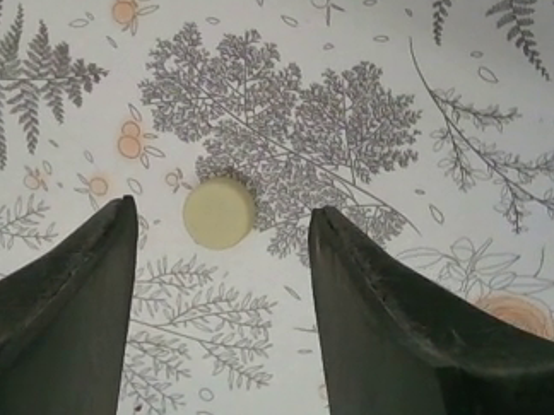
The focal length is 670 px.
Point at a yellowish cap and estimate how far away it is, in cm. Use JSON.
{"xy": [219, 209], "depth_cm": 28.2}
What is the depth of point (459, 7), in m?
0.26
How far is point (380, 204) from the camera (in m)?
0.28
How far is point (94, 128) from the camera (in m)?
0.31
